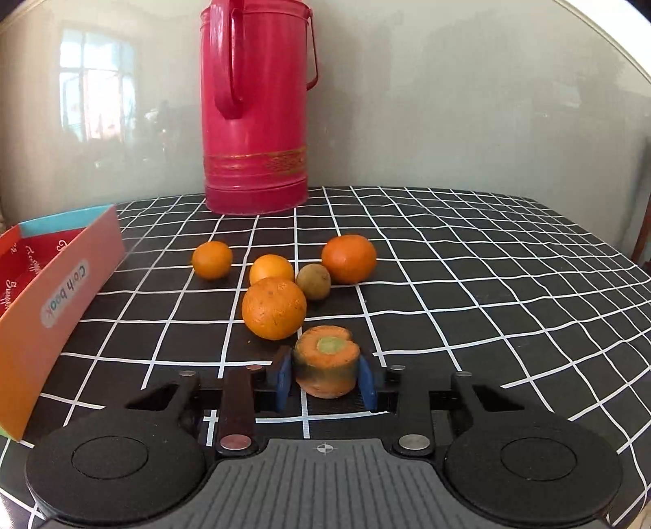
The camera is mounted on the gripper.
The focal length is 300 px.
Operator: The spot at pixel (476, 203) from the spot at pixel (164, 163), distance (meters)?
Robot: In the real scene, the spot at pixel (476, 203) and the spot at pixel (164, 163) are separated by 0.532 m, point to point.
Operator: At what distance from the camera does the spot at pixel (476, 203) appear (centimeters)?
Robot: Measured from the camera, the spot at pixel (476, 203) is 45.4 cm away.
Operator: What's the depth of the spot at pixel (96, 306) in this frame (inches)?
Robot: Relative to the camera, the spot at pixel (96, 306) sits at a depth of 7.8 in.
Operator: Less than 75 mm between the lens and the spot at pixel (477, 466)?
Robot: Yes
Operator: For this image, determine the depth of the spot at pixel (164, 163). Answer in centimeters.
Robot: Seen from the camera, the spot at pixel (164, 163) lies at a depth of 43.9 cm.
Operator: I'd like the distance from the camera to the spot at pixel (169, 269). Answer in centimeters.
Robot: The camera sees the spot at pixel (169, 269) at a depth of 24.9 cm.
